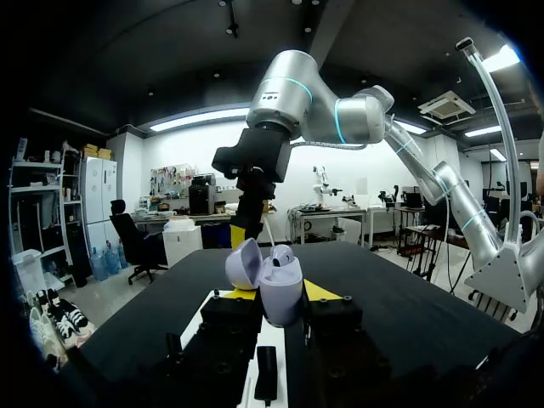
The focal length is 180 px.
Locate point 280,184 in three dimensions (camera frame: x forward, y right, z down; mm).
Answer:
(3103, -63, -525)

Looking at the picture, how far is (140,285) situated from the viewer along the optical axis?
62.76 inches

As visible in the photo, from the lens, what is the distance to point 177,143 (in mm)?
2938

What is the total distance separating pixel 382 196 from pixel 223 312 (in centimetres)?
330.0

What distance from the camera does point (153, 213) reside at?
97.73 inches

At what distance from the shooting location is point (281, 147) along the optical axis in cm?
23.8

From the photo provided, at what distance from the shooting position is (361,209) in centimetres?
243.5

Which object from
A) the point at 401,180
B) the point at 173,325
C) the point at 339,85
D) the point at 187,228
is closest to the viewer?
the point at 173,325

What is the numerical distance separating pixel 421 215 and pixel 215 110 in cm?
406.8

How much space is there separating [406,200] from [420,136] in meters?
2.521

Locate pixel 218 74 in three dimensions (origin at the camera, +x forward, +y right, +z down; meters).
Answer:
(2.211, -1.132, -2.382)

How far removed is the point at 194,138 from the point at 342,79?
3046 millimetres

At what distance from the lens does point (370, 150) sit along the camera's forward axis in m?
3.169

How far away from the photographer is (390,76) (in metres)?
2.199

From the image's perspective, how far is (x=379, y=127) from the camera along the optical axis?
266 millimetres

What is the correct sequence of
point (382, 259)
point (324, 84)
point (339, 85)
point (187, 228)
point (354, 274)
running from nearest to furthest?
point (324, 84) → point (354, 274) → point (382, 259) → point (187, 228) → point (339, 85)

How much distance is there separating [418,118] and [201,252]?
4539 millimetres

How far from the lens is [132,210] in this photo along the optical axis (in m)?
2.589

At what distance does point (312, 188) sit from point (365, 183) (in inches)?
36.89

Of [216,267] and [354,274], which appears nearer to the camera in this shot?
[354,274]

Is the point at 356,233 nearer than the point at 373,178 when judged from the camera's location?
Yes

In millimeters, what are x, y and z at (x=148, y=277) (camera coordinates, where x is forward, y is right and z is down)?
(1839, -1882, 876)

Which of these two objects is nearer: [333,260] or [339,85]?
[333,260]
